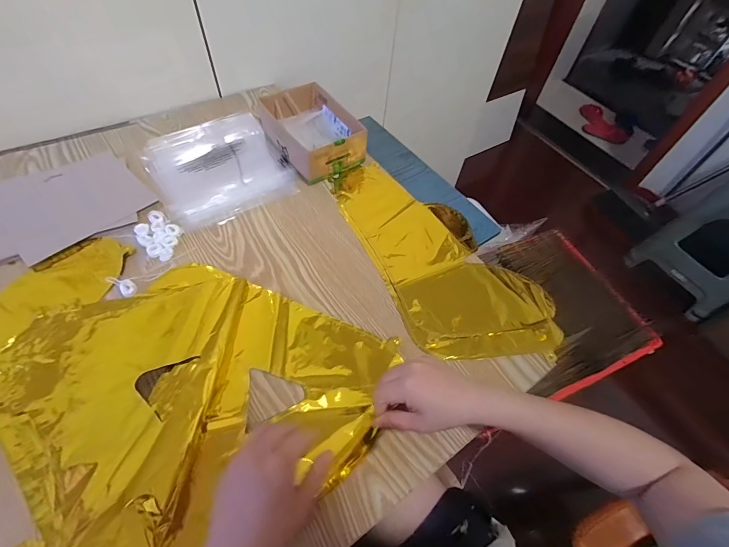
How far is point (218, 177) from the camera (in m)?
0.636
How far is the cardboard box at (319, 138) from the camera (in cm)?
64.8
